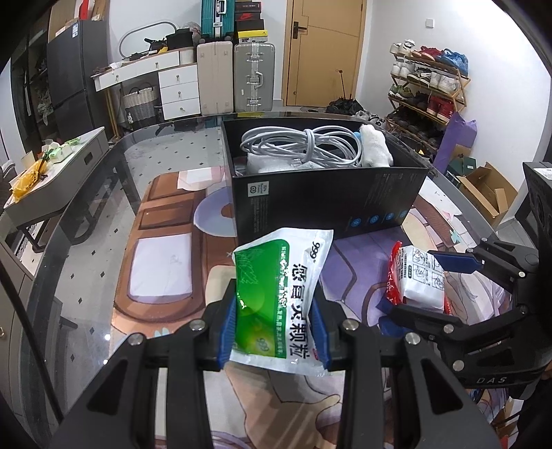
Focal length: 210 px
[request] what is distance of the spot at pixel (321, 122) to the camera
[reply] 0.218 m
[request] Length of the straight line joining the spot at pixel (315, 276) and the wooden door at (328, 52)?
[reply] 2.595 m
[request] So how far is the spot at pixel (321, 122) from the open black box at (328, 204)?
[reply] 0.128 m
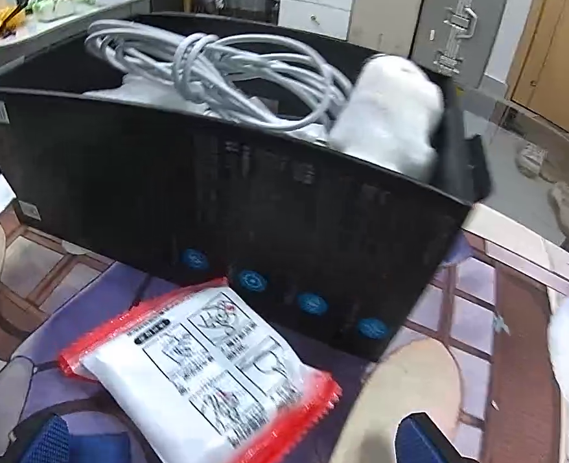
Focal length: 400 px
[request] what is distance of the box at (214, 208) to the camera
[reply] 0.115 m
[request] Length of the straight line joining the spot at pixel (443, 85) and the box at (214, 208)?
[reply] 0.127 m
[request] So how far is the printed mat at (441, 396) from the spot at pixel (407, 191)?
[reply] 0.083 m
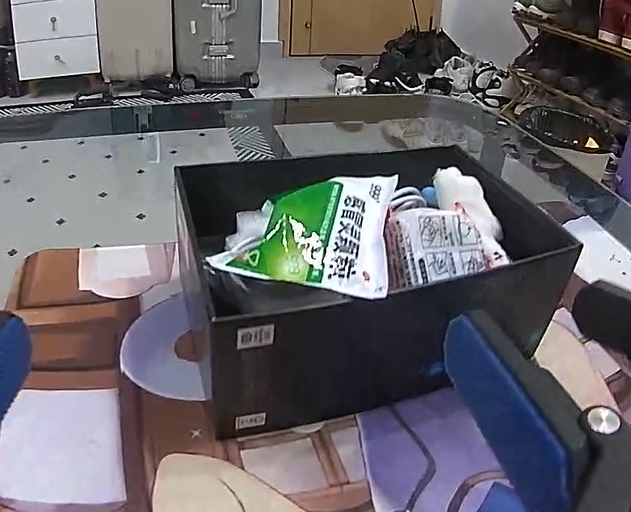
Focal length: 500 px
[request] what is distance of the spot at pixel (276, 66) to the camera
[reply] 2.195 m
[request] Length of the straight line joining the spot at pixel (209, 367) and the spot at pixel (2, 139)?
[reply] 0.455 m
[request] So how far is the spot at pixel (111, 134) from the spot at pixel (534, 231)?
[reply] 0.450 m
